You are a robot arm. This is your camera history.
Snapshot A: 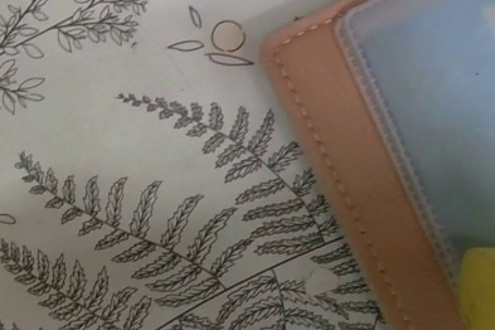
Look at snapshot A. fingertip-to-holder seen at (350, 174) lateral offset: right 0.029 metres
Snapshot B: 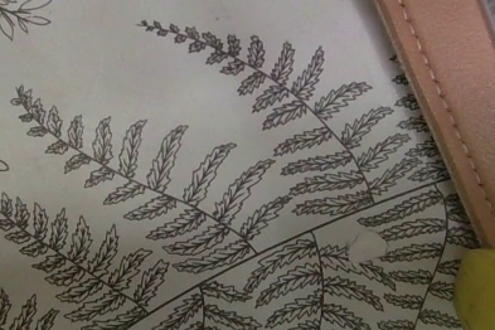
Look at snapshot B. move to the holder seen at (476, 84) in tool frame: right 0.047 metres, up 0.036 metres, forward 0.010 metres
